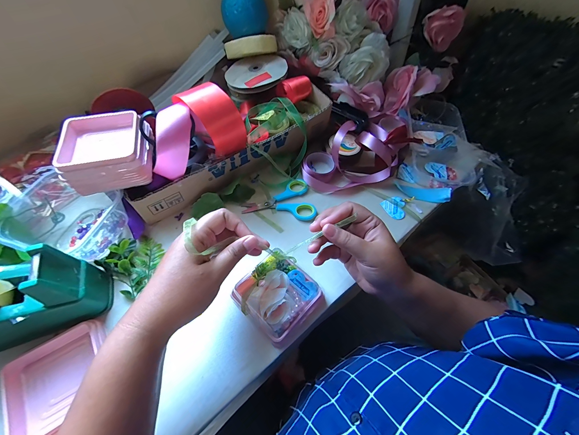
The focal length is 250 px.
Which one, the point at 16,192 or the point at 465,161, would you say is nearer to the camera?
the point at 16,192

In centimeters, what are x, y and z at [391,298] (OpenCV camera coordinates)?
(12.1, 9.6, 28.9)

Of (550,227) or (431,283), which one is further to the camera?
(550,227)

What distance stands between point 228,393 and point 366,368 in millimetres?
159

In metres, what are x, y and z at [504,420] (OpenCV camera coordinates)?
(0.157, 0.148, 0.179)

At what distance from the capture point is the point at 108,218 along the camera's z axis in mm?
361

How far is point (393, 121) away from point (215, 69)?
1.248 feet

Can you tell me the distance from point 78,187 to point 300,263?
29.7 centimetres

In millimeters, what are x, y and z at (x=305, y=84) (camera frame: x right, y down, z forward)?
(30, -243, 449)

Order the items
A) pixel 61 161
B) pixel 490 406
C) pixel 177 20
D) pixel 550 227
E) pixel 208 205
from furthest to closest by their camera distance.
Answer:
pixel 550 227, pixel 177 20, pixel 208 205, pixel 61 161, pixel 490 406

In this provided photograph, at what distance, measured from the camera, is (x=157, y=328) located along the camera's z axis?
0.196 meters

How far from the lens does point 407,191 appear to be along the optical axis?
0.431 m

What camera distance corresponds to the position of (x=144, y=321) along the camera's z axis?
193 millimetres

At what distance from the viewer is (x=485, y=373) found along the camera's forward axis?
0.678ft

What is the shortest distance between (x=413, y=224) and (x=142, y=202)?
0.409 meters

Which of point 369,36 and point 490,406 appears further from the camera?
point 369,36

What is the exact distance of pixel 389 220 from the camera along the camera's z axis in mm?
408

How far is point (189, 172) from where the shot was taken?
34.0 cm

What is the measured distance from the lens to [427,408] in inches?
8.31

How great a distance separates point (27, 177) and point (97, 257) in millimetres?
189

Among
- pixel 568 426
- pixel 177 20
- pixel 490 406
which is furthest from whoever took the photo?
pixel 177 20

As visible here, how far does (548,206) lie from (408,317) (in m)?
0.771

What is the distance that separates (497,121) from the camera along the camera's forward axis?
2.639ft
